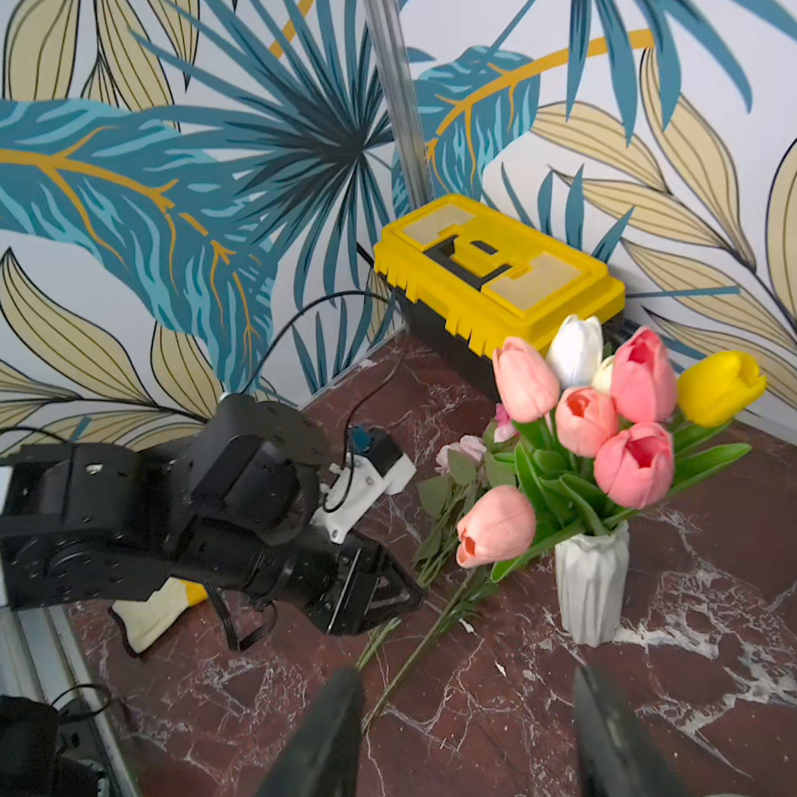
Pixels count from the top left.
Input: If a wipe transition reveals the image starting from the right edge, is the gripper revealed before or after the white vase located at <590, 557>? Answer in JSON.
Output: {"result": "after"}
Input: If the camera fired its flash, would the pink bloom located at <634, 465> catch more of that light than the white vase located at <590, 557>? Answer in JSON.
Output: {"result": "yes"}
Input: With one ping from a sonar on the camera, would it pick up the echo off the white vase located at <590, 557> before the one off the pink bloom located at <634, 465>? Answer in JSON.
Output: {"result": "no"}
